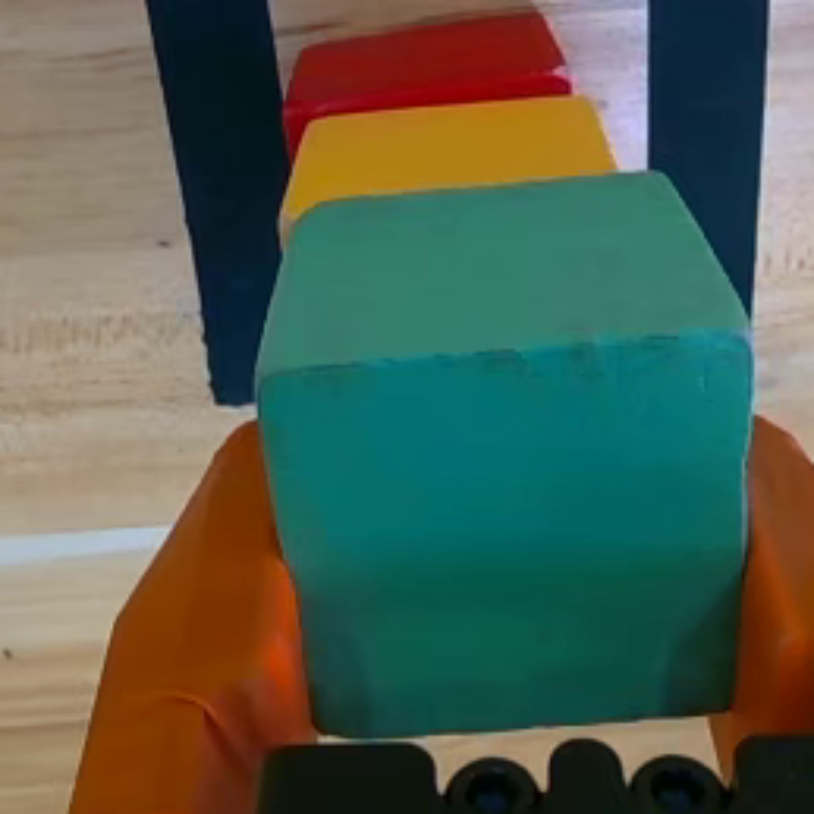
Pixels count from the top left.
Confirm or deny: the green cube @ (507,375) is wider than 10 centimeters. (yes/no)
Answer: No
